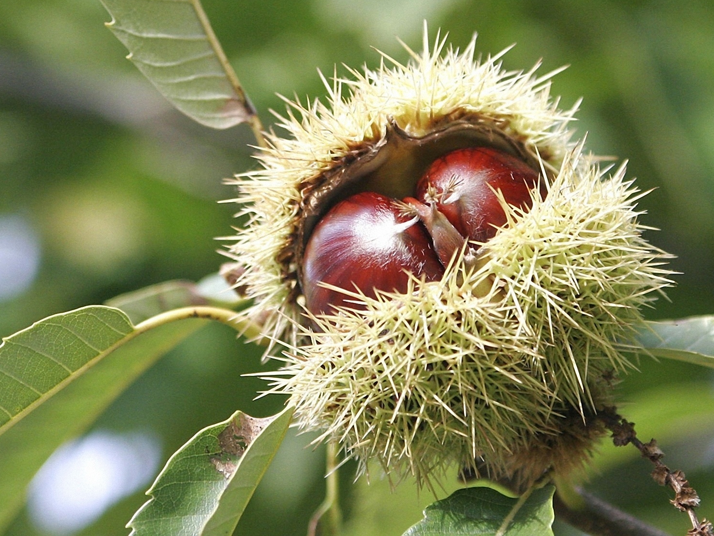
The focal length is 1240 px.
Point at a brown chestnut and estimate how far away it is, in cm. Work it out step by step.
Location: (365, 252)
Edges: (302, 278), (424, 227)
Apparent span = √((424 − 302)² + (278 − 227)²) = 132 px
Real span ≈ 2.6 cm
Depth = focal length × real span / apparent span = 1240 × 2.6 / 132 = 24.4 cm
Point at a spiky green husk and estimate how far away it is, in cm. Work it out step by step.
Location: (470, 324)
Edges: (348, 79), (559, 468)
Apparent span = √((559 − 348)² + (468 − 79)²) = 443 px
Real span ≈ 8.3 cm
Depth = focal length × real span / apparent span = 1240 × 8.3 / 443 = 23.2 cm
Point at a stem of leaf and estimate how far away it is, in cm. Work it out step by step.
Location: (205, 315)
Edges: (136, 325), (259, 327)
Apparent span = √((259 − 136)² + (327 − 325)²) = 123 px
Real span ≈ 2.7 cm
Depth = focal length × real span / apparent span = 1240 × 2.7 / 123 = 27.2 cm
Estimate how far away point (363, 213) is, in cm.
24.5
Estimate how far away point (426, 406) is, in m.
0.225
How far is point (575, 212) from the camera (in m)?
0.232
